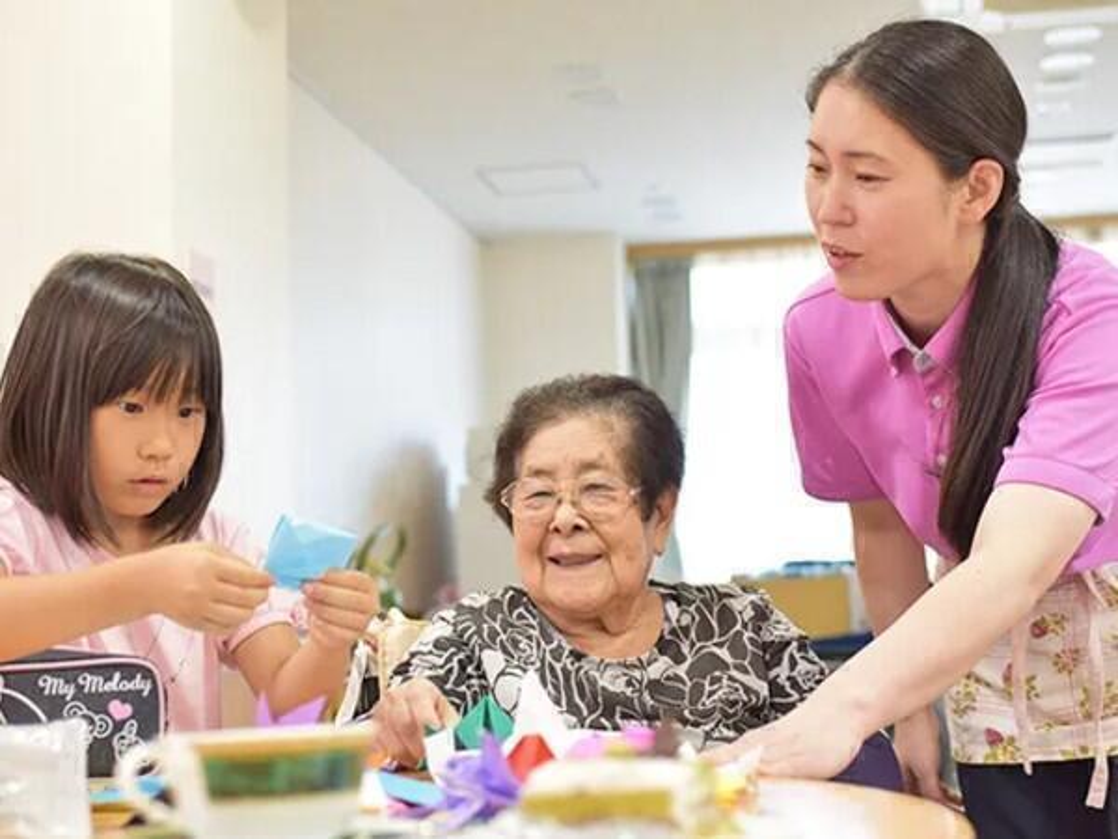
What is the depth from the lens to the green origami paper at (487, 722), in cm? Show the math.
Edge pixels: (458, 749), (504, 708)
True size parallel to the image plane: about 5.2 cm
Size in the image = sqrt((504 - 458)^2 + (749 - 708)^2) = 62 px
Focal length: about 1410 px
Depth = focal length * true size / size in the image = 1410 * 5.2 / 62 = 118.3 cm
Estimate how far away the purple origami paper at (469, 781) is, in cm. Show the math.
Edge pixels: (429, 818), (512, 770)
True size parallel to the image plane: about 5.7 cm
Size in the image = sqrt((512 - 429)^2 + (818 - 770)^2) = 96 px
Depth = focal length * true size / size in the image = 1410 * 5.7 / 96 = 83.7 cm
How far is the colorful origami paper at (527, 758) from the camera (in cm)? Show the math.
Edge pixels: (510, 768), (546, 741)
True size parallel to the image plane: about 2.9 cm
Size in the image = sqrt((546 - 510)^2 + (768 - 741)^2) = 45 px
Depth = focal length * true size / size in the image = 1410 * 2.9 / 45 = 90.9 cm
